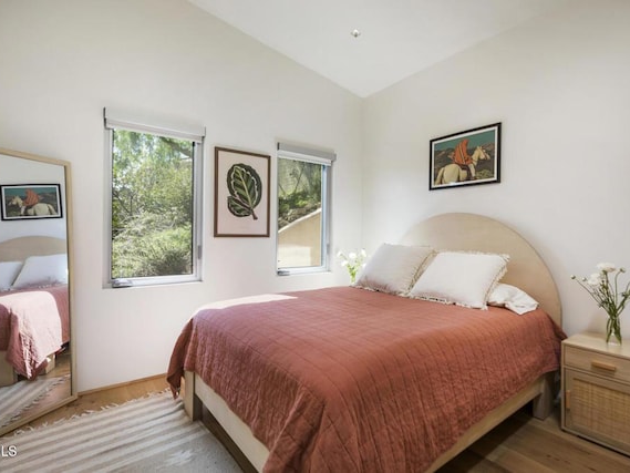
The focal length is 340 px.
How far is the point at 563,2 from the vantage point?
2.28 m

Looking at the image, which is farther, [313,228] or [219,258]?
[313,228]

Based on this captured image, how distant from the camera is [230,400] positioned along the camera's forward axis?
1549mm

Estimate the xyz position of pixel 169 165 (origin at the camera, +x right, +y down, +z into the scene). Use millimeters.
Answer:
(-1217, -596, 2854)

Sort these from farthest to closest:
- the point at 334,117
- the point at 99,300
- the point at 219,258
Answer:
1. the point at 334,117
2. the point at 219,258
3. the point at 99,300

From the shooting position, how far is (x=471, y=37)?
109 inches

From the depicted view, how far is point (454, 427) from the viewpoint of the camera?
54.6 inches

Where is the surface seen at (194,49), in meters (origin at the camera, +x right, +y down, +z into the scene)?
(-1.01, -1.58, 2.85)

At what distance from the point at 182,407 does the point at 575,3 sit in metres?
3.80

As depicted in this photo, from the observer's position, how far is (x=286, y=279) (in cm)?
344

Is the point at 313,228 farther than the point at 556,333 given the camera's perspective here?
Yes

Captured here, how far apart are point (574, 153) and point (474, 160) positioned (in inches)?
28.1

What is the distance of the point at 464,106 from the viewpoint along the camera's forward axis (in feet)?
9.67

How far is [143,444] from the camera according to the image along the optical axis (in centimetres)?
184

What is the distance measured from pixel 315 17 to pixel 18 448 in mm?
3447

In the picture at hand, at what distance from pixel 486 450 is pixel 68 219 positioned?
115 inches

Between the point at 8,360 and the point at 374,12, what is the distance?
133 inches

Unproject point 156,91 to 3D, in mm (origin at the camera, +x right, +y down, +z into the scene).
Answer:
(-1247, -1145, 2680)

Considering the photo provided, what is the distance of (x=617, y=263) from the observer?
208 cm

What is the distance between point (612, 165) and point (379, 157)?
211cm

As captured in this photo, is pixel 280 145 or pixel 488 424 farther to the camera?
pixel 280 145

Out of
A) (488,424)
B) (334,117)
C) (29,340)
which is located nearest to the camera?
(488,424)

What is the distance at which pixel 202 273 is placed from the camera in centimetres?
293
